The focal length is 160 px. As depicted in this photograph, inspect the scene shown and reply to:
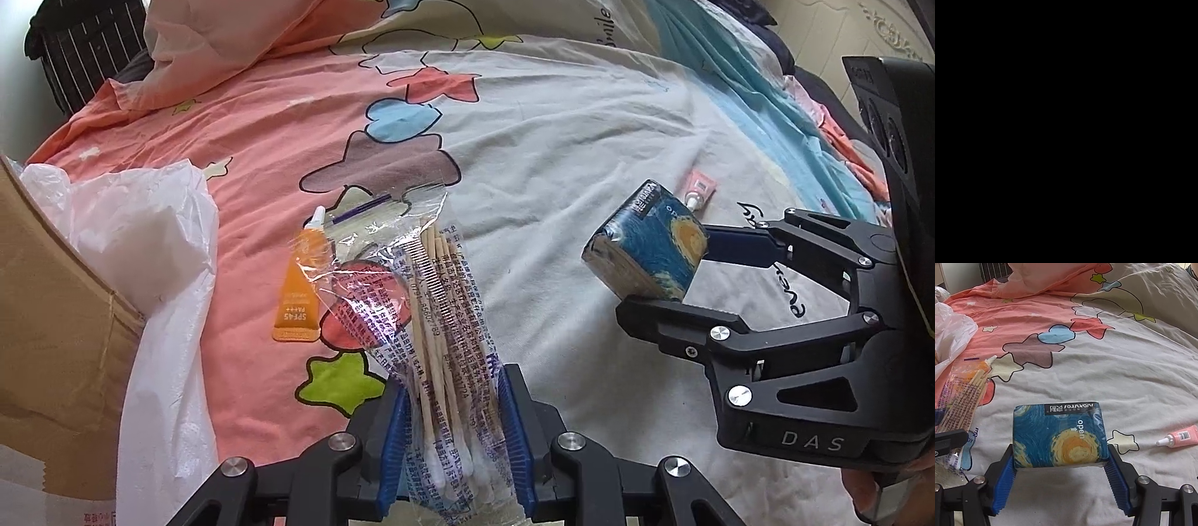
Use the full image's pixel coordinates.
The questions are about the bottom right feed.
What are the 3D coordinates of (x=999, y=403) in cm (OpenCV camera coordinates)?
(-7.8, 1.0, 18.0)

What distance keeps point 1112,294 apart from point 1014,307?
23.4cm

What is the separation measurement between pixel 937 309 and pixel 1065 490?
44.8 centimetres

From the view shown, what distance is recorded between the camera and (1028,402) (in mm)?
180

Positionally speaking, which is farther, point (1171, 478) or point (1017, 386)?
point (1017, 386)

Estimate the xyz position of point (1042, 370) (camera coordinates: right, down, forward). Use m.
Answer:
(-0.031, -0.032, 0.210)

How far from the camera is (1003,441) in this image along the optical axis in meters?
0.151

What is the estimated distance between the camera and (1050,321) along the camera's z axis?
28.5 cm

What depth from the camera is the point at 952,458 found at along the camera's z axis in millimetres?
120

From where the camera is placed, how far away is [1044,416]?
10.9 cm

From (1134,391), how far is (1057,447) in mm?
132

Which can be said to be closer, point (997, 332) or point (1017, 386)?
point (1017, 386)

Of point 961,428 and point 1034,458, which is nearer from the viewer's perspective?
point 1034,458

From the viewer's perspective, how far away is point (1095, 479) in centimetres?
12.8

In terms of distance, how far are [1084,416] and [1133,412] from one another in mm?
88

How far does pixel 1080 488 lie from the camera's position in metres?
0.124

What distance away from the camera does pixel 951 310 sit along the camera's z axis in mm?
298
